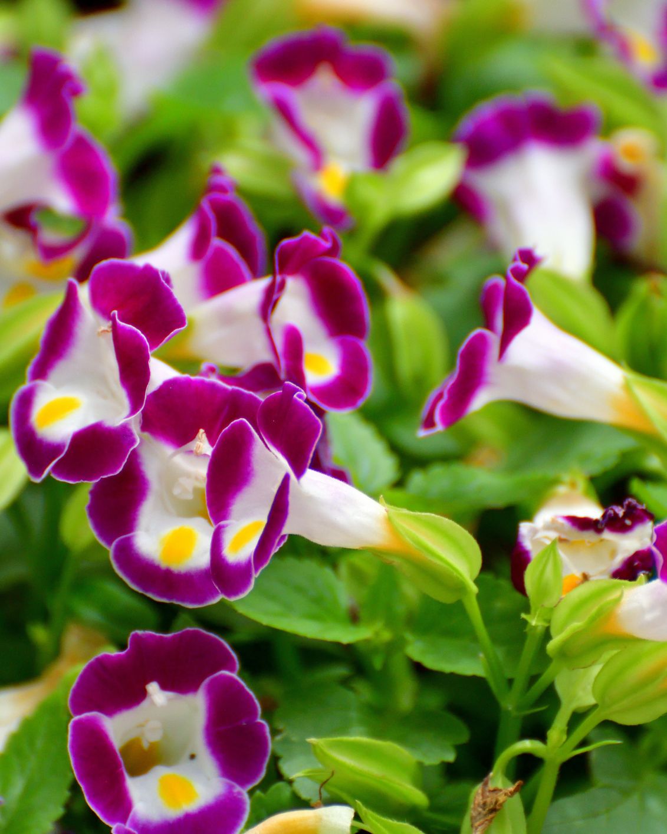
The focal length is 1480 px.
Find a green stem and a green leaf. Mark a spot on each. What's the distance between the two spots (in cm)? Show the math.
Green stem: at (519, 690), depth ≈ 18.7 cm
Green leaf: at (302, 601), depth ≈ 19.9 cm
Offset across the image ≈ 2.9 cm
Depth offset = 19.9 - 18.7 = 1.2 cm
Straight-line distance = √(offset across the image² + depth offset²) = √(2.9² + 1.2²) = 3.1 cm
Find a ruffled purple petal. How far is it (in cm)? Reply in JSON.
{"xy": [149, 666], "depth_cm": 19.1}
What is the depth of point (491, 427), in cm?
25.2
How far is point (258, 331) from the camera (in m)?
0.21
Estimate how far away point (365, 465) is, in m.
0.22
